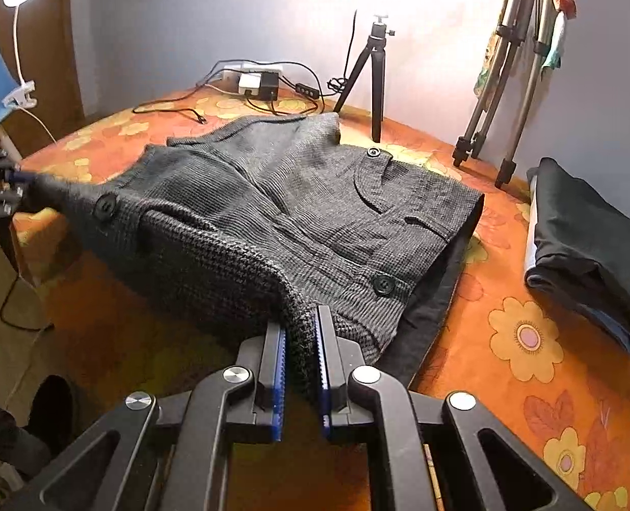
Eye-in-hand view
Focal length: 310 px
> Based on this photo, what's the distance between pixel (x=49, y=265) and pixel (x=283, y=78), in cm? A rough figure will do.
62 cm
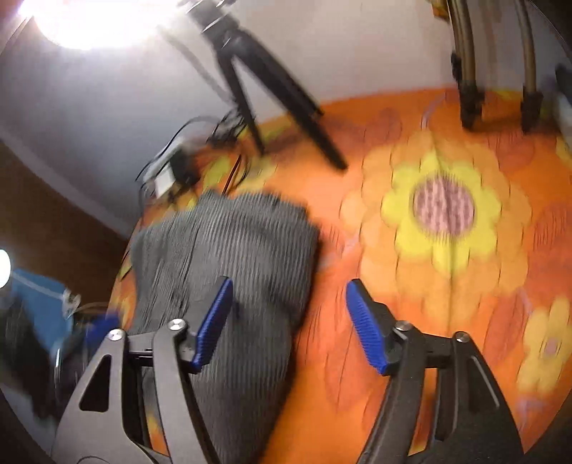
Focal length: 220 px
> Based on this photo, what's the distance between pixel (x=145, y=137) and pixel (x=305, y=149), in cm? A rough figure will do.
39 cm
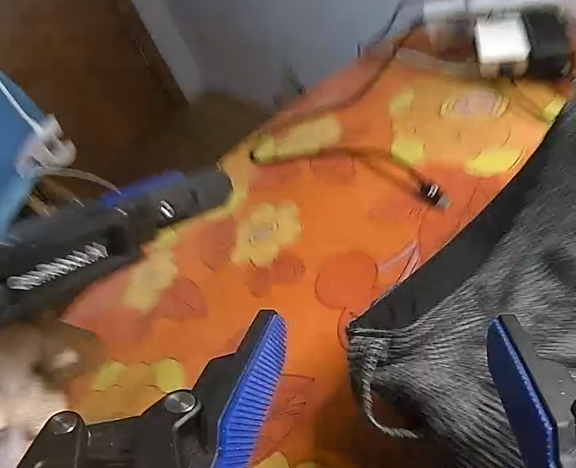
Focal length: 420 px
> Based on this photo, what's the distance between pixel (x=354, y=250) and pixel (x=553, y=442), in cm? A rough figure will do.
21 cm
